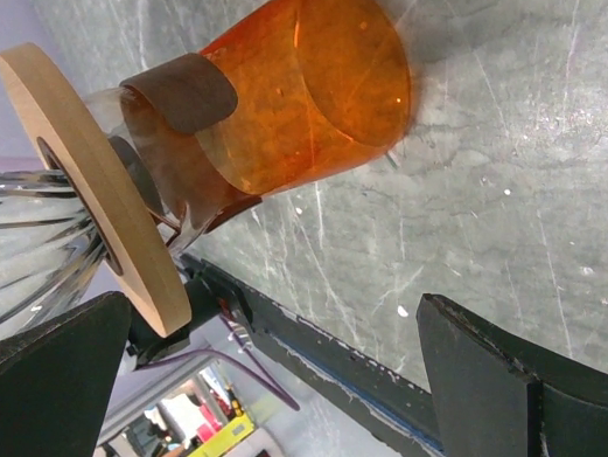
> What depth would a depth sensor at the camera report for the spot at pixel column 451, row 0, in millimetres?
It's roughly 187 mm from the lens.
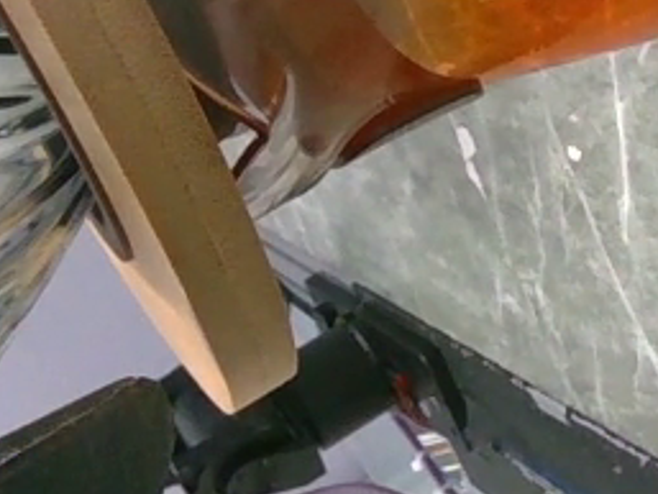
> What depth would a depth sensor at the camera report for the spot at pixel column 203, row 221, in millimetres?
It's roughly 139 mm from the lens.
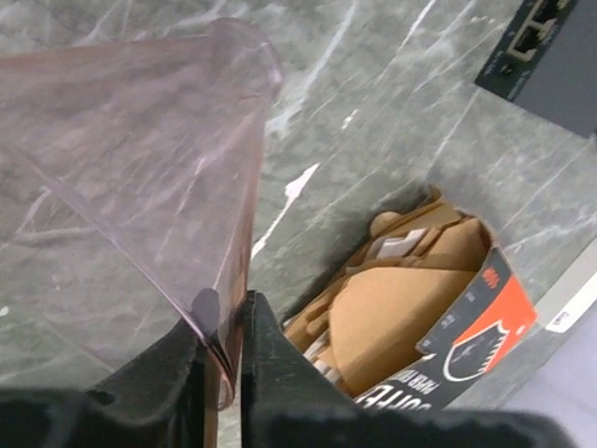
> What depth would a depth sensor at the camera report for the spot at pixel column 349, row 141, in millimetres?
It's roughly 255 mm from the lens.
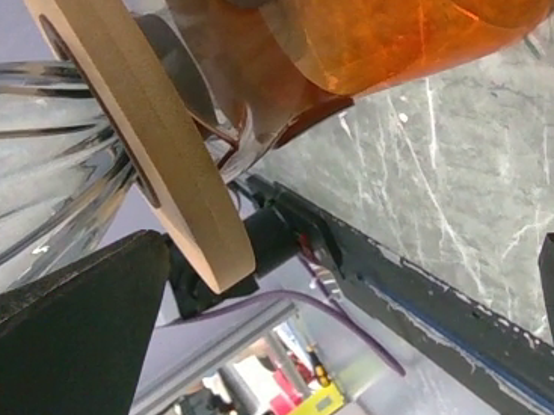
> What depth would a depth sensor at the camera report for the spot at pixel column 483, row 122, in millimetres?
It's roughly 285 mm from the lens.
